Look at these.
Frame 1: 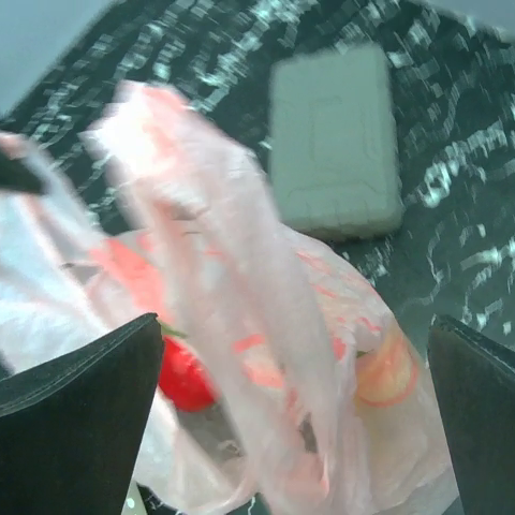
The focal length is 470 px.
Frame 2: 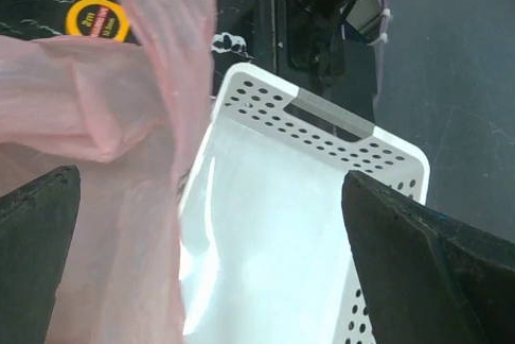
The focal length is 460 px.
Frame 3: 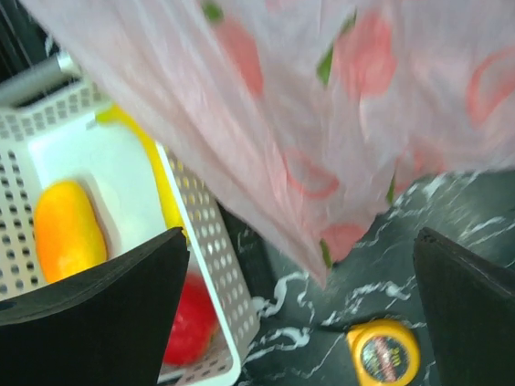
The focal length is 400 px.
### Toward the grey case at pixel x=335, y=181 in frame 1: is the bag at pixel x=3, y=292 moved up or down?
up

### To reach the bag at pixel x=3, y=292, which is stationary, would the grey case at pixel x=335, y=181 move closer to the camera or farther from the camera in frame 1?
closer

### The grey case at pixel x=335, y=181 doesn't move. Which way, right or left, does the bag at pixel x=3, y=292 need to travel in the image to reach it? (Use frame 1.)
right

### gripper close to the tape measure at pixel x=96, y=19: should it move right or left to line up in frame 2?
left

